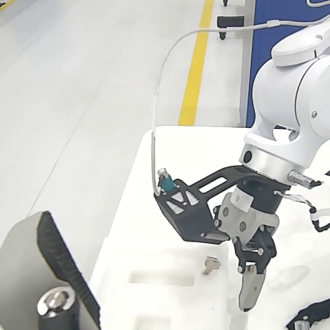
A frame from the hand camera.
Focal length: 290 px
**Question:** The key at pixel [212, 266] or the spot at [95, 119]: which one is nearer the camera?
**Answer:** The key at pixel [212, 266].

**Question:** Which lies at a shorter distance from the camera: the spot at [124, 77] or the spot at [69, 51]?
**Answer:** The spot at [124, 77].

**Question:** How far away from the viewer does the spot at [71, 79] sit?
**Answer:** 2.42 meters.

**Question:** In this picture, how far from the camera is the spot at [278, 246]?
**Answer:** 0.46 meters.

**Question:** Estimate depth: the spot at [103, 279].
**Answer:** 0.43 meters.

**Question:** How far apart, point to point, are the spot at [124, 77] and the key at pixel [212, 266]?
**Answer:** 2.10 meters.

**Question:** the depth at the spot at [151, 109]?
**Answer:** 1.99 meters.

